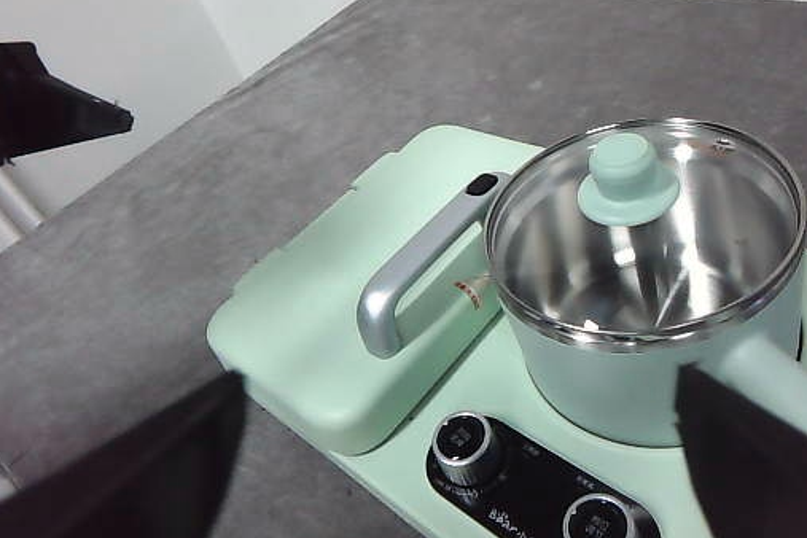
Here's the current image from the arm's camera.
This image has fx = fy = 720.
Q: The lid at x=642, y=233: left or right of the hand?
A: Going by the photo, right.
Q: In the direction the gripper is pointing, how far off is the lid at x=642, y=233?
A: Still 21.7 centimetres.
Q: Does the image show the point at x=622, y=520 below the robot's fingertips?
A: Yes.
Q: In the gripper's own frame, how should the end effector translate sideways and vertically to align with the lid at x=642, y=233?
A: You'd move 8.8 centimetres right and 6.0 centimetres down.
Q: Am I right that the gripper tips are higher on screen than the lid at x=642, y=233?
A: No.
